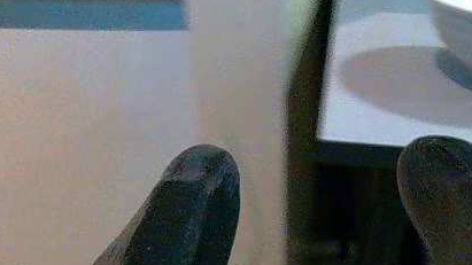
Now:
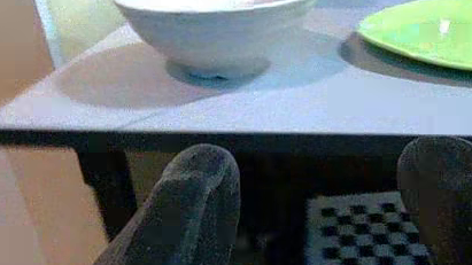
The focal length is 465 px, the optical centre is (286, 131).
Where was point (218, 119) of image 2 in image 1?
out of view
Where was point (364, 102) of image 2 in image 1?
out of view
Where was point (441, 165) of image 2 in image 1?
on the gripper
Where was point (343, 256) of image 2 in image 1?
out of view
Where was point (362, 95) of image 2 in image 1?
out of view
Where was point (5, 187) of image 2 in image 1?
hidden
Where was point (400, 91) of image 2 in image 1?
out of view
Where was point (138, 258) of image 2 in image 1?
on the gripper
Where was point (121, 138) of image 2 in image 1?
out of view
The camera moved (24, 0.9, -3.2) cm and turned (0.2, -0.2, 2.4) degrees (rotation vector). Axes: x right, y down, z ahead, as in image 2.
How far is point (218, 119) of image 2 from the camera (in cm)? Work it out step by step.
In image 1: out of view, so can't triangulate
Depth by eye ≈ 29.5 cm
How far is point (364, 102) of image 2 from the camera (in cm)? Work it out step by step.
In image 1: out of view, so can't triangulate
Depth by eye ≈ 31.2 cm
